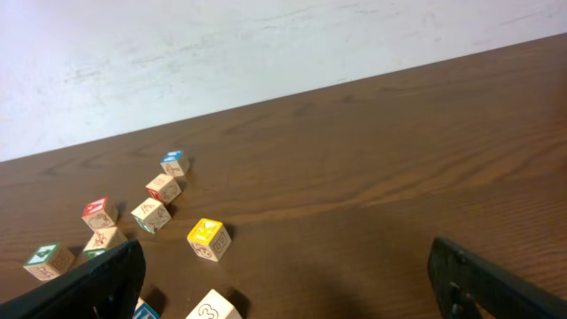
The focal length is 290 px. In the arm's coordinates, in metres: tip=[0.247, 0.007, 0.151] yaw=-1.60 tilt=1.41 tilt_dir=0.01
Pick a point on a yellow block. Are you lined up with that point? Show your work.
Yellow block: at (205, 229)
Spot straight below the gripper: below the picture
Offset right in the picture ≈ -0.116 m
Offset up in the picture ≈ 0.151 m
Picture right, in the arm's axes = (cos(yaw), sin(yaw)) = (cos(-1.60), sin(-1.60)) = (-0.029, -1.000)
Picture up, in the arm's axes = (-sin(yaw), cos(yaw)) = (1.000, -0.029)
Move = offset right × picture right + offset up × picture up = -0.116 × (-0.029, -1.000) + 0.151 × (1.000, -0.029) = (0.154, 0.112) m
Target = tip + move = (0.247, 0.007) + (0.154, 0.112) = (0.401, 0.119) m
Length of the move = √(0.154² + 0.112²) = 0.190 m
Lined up (within 0.02 m)? 0.190 ≥ 0.02, so no
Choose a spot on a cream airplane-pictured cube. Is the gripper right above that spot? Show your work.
Cream airplane-pictured cube: at (164, 190)
Spot straight below the gripper: below the picture
Offset right in the picture ≈ -0.197 m
Offset up in the picture ≈ 0.237 m
Picture right, in the arm's axes = (cos(yaw), sin(yaw)) = (cos(-1.60), sin(-1.60)) = (-0.029, -1.000)
Picture up, in the arm's axes = (-sin(yaw), cos(yaw)) = (1.000, -0.029)
Move = offset right × picture right + offset up × picture up = -0.197 × (-0.029, -1.000) + 0.237 × (1.000, -0.029) = (0.243, 0.190) m
Target = tip + move = (0.247, 0.007) + (0.243, 0.190) = (0.490, 0.197) m
Length of the move = √(0.243² + 0.190²) = 0.308 m
Lined up (within 0.02 m)? 0.308 ≥ 0.02, so no
